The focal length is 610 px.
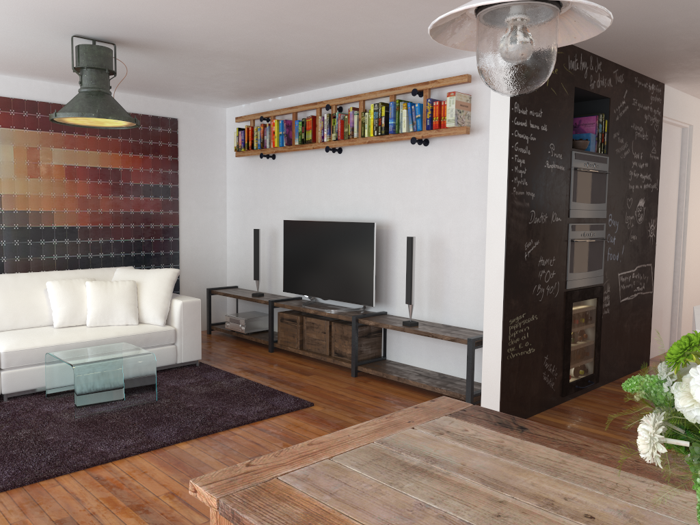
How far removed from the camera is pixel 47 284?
4842mm

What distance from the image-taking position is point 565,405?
4333mm

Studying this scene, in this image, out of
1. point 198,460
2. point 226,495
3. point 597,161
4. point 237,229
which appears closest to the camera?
point 226,495

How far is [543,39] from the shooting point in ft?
3.96

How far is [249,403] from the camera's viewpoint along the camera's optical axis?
421cm

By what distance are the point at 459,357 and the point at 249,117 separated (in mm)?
3335

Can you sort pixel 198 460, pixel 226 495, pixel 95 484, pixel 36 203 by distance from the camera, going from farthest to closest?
pixel 36 203 → pixel 198 460 → pixel 95 484 → pixel 226 495

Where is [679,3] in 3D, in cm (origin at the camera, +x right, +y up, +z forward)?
(179, 141, 328)

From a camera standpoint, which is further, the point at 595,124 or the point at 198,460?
the point at 595,124

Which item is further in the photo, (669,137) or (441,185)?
(669,137)

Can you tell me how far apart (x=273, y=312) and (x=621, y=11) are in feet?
12.4

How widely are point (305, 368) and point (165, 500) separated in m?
2.46

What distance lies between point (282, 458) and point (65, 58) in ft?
14.0

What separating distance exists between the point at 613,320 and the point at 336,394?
7.58 ft

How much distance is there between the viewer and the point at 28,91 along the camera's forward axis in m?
5.44

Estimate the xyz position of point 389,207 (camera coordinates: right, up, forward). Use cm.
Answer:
(34, 46, 512)

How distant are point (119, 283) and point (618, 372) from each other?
422 centimetres

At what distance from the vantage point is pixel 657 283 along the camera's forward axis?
18.9ft

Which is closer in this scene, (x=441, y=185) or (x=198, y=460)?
(x=198, y=460)

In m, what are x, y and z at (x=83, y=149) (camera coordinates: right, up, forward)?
(-2.55, 1.08, 5.79)

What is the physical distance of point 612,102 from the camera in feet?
15.1

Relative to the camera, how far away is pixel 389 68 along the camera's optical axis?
486cm

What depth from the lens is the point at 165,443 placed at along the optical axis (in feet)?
11.4
